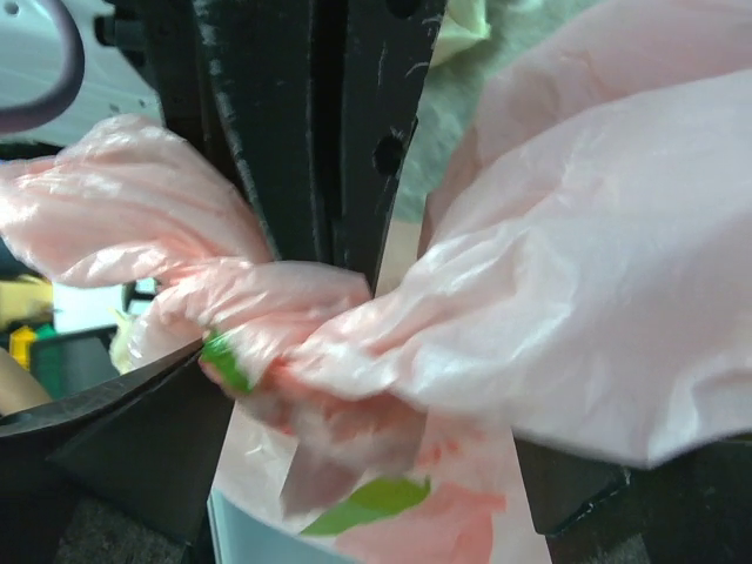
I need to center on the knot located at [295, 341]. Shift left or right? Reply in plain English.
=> Relative to the gripper, the knot located at [295, 341] is on the left.
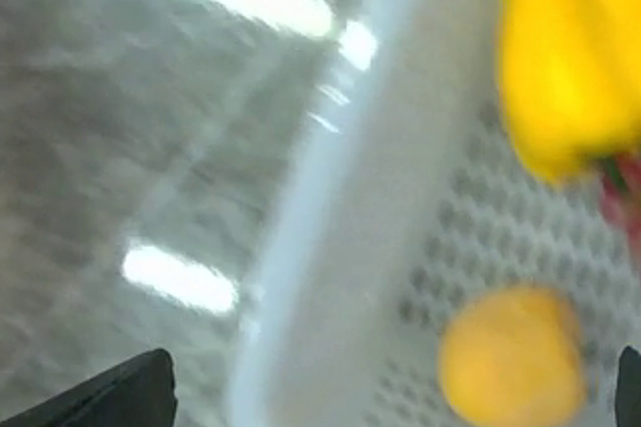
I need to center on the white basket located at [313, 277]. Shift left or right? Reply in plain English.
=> Relative to the gripper, the white basket located at [313, 277] is on the left.
